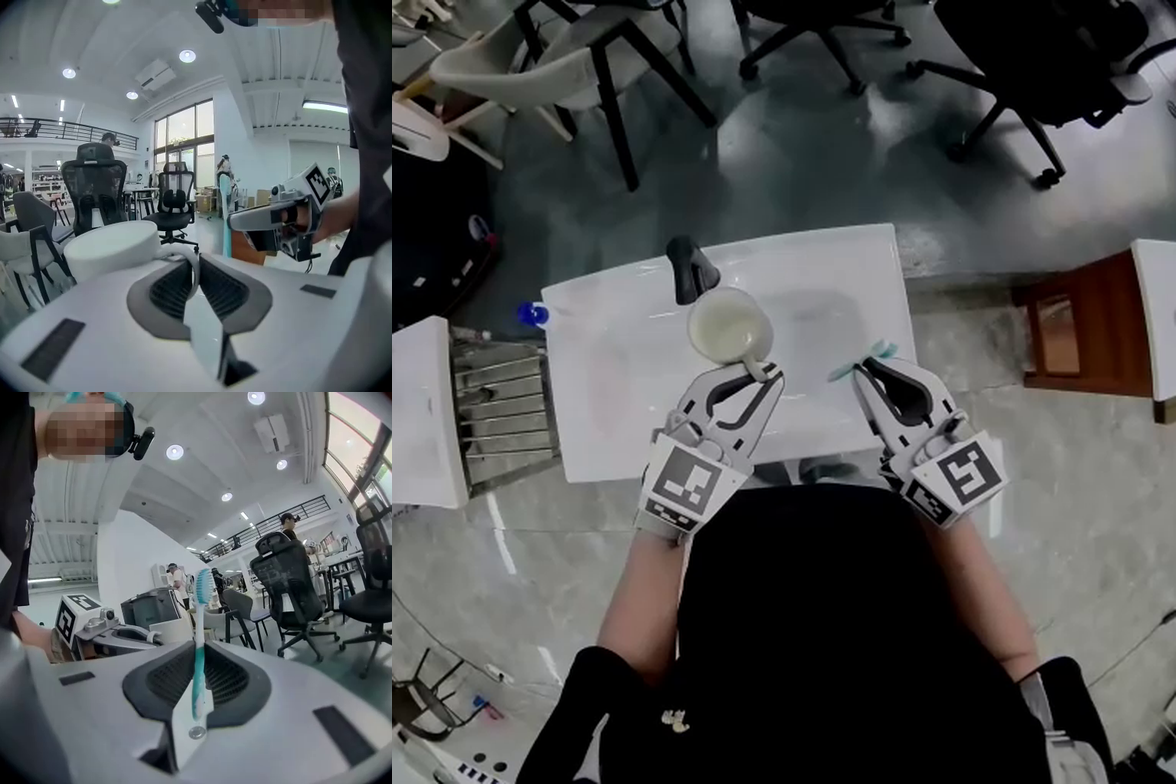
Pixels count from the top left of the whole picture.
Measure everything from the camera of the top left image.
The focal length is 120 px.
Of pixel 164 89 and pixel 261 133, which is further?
pixel 164 89

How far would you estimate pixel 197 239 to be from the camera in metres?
1.74

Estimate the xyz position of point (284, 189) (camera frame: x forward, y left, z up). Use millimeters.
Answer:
(189, -168, 12)

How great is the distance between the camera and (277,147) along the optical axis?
9.246 feet

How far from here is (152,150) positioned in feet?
17.55

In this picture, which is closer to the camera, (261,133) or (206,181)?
(261,133)

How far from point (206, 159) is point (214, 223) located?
2.69 metres

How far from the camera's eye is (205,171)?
4293 mm

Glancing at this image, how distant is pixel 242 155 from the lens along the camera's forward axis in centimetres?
330.2

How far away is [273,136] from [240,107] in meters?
1.72

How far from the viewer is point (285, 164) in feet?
9.01

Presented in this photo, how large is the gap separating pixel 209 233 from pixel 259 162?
260.0 cm

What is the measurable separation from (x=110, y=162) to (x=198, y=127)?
4.43 meters

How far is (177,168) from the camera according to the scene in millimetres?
1581

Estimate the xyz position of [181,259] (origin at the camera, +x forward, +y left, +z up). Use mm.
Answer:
(89, 12, -54)

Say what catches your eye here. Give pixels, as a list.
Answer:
- cup (111, 246)

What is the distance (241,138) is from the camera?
327.5 cm

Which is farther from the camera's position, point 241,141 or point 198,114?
point 198,114
